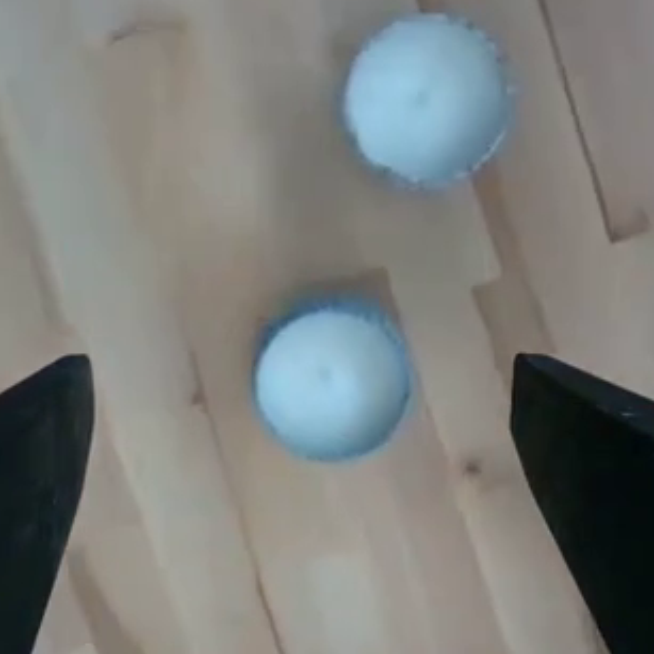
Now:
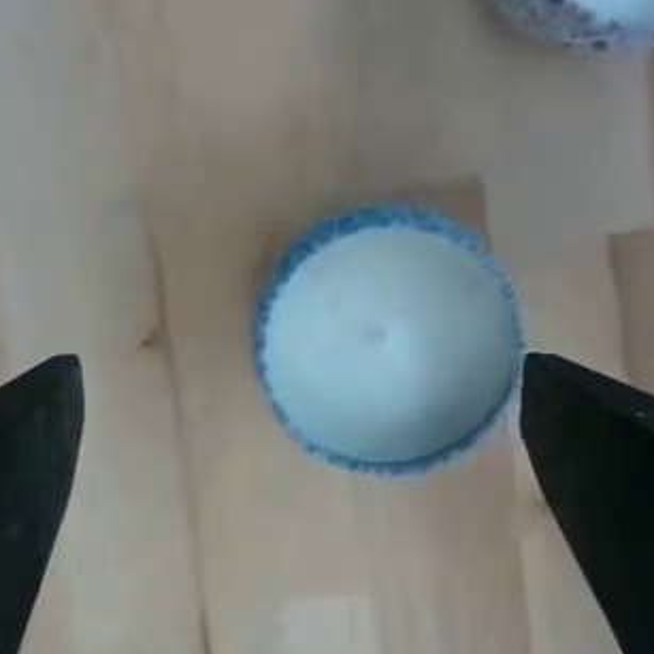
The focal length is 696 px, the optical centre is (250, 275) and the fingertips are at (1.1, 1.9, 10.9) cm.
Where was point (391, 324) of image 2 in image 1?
[334, 365]
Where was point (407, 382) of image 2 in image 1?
[349, 402]
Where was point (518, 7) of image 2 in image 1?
[373, 172]
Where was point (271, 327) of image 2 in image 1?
[261, 378]
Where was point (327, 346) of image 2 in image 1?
[297, 387]
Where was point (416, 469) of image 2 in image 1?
[361, 454]
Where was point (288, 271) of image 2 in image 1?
[266, 346]
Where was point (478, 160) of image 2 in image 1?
[378, 259]
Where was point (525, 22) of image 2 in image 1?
[380, 178]
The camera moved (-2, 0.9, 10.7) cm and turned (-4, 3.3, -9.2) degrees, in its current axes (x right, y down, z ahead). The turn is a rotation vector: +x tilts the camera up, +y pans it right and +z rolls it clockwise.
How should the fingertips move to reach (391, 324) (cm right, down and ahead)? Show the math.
Same point in image 1: (334, 365)
Lens distortion: small
Corrected for the turn = (334, 365) rotated by (4, -3.3, 9.2) degrees = (282, 325)
Shift in x = 282 - 391 = -109 px
Pixels from centre = 282 - 250 = 32 px
Depth = (focal length * move right - pixels from centre * move ahead) / shift = (696 * (-2) - 32 * 10.7) / (-109) = (-1392 - 342.4) / (-109) = -1734.4 / (-109) = 15.9 cm
Right of the camera = (x - centre x) * depth / focal length = (391 - 250) * 15.9 / 696 = 3.2 cm
Down from the camera = (y - centre y) * depth / focal length = (324 - 275) * 15.9 / 696 = 1.1 cm
From the fingertips = (right, down, depth) - fingertips = (3.2, 1.1, 15.9) - (1.1, 1.9, 10.9) = (2.1, -0.8, 5.0) cm
Between the fingers? no
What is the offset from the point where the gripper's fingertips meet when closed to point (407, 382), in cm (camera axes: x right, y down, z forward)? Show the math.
Same point in image 1: (349, 402)
Lens distortion: small
Corrected for the turn = (349, 402) rotated by (4, -3.3, 9.2) degrees = (290, 363)
Shift in x = 290 - 407 = -117 px
Pixels from centre = 290 - 250 = 40 px
Depth = (focal length * move right - pixels from centre * move ahead) / shift = (696 * (-2) - 40 * 10.7) / (-117) = (-1392 - 428) / (-117) = -1820 / (-117) = 15.6 cm
Right of the camera = (x - centre x) * depth / focal length = (407 - 250) * 15.6 / 696 = 3.5 cm
Down from the camera = (y - centre y) * depth / focal length = (382 - 275) * 15.6 / 696 = 2.4 cm
From the fingertips = (right, down, depth) - fingertips = (3.5, 2.4, 15.6) - (1.1, 1.9, 10.9) = (2.4, 0.5, 4.7) cm
Between the fingers? no
